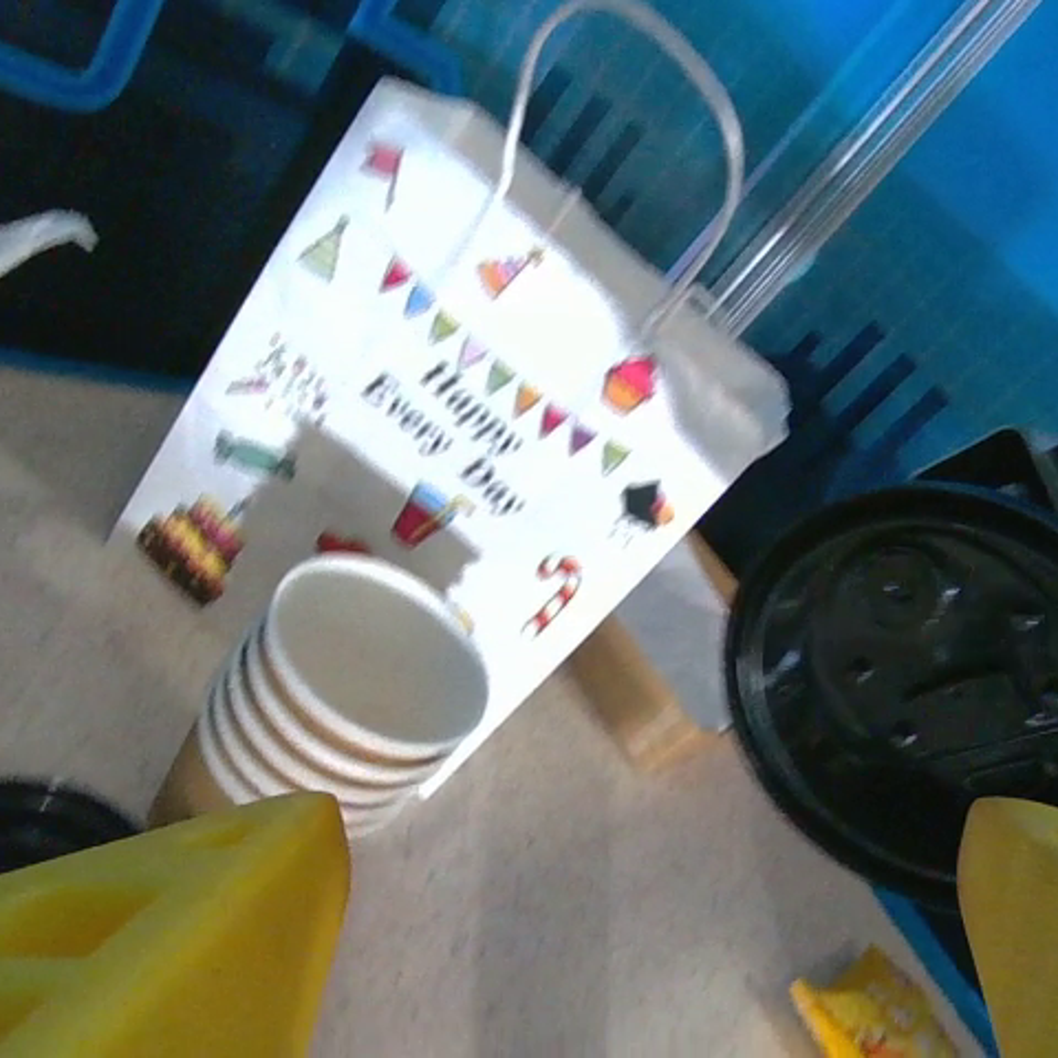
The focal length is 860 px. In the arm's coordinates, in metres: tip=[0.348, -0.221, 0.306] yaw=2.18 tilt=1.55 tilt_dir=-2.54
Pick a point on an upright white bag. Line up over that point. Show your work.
Upright white bag: pixel (441, 375)
Going straight down, the gripper lands: below the image
Offset right in the image ≈ -0.044 m
Offset up in the image ≈ 0.287 m
Image right, in the arm's axes = (cos(yaw), sin(yaw)) = (cos(2.18), sin(2.18)) = (-0.572, 0.820)
Image up, in the arm's axes = (-sin(yaw), cos(yaw)) = (-0.820, -0.572)
Move = offset right × image right + offset up × image up = -0.044 × (-0.572, 0.820) + 0.287 × (-0.820, -0.572) = (-0.210, -0.200) m
Goal = tip + move = (0.348, -0.221) + (-0.210, -0.200) = (0.138, -0.421) m
Length of the move = √((-0.210)² + (-0.200)²) = 0.290 m
Already lined up (within 0.02 m)? 0.290 ≥ 0.02, so no
